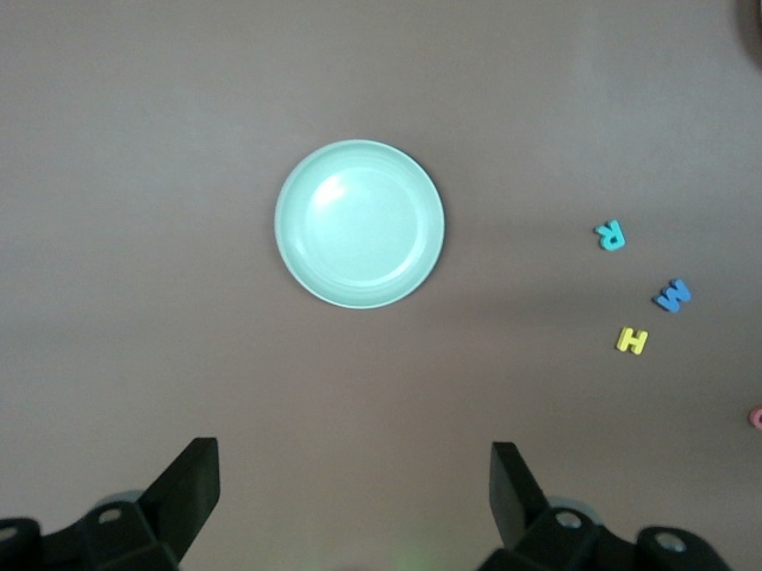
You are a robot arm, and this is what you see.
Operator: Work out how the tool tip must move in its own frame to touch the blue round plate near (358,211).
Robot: 0.022 m left, 0.124 m up and 0.413 m forward
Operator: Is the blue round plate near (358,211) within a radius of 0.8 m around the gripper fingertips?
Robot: yes
